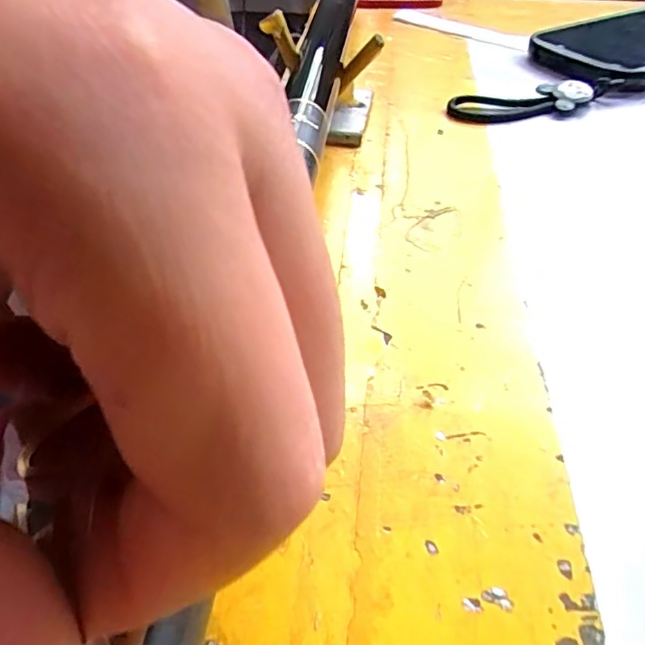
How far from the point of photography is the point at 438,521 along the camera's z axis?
0.399ft

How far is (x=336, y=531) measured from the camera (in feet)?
0.393

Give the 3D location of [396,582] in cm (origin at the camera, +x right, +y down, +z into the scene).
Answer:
(1.6, 5.6, 11.2)

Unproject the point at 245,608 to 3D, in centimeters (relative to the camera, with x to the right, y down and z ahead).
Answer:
(-1.6, 5.9, 10.9)

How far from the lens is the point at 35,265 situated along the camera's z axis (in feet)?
0.145

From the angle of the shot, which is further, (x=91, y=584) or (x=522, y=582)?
(x=522, y=582)

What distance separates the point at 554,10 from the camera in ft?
1.390

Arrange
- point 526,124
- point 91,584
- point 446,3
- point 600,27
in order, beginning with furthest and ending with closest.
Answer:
point 446,3
point 600,27
point 526,124
point 91,584

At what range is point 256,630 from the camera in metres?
0.106

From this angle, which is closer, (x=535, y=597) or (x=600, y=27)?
(x=535, y=597)

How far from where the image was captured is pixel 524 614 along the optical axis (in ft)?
0.355

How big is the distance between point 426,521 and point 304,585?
0.102 feet

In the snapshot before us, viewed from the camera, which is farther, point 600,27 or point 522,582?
point 600,27

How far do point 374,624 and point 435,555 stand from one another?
2.0 cm

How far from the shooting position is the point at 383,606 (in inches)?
4.28

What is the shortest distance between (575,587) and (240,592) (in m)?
0.071

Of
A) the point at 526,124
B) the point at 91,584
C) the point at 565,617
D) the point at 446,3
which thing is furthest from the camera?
the point at 446,3

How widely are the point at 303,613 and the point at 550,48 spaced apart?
34.4 cm

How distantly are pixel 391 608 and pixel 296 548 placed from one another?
24 millimetres

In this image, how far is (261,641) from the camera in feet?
0.342

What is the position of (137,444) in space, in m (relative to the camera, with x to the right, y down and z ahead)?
(-0.018, 0.012, 0.052)

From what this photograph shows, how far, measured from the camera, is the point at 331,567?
11.4 cm
